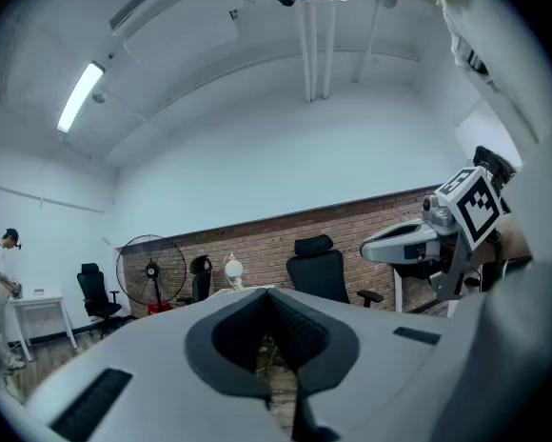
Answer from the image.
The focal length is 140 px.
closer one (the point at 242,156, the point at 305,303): the point at 305,303
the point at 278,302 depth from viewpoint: 0.3 feet
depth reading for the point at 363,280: 4.3 feet
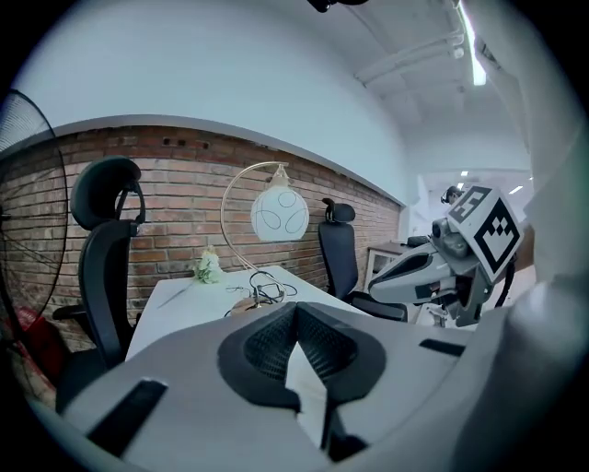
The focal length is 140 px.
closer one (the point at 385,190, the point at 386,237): the point at 385,190
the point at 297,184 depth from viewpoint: 2.9 feet
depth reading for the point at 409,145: 7.0 feet
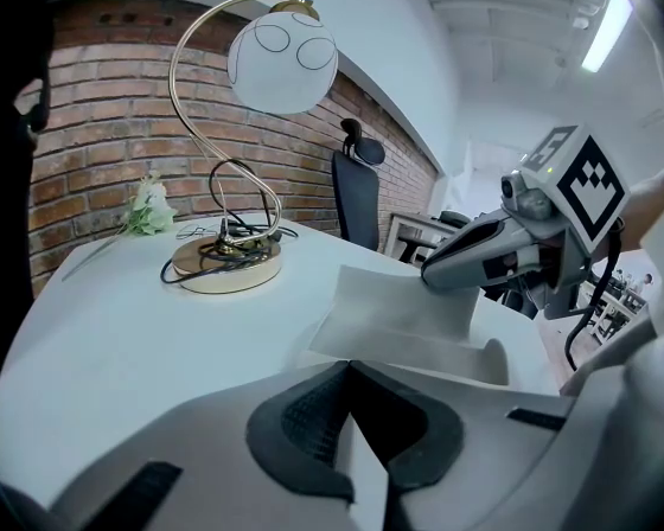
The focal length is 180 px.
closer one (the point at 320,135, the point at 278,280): the point at 278,280
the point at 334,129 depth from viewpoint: 2.6 feet
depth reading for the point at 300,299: 0.6 feet
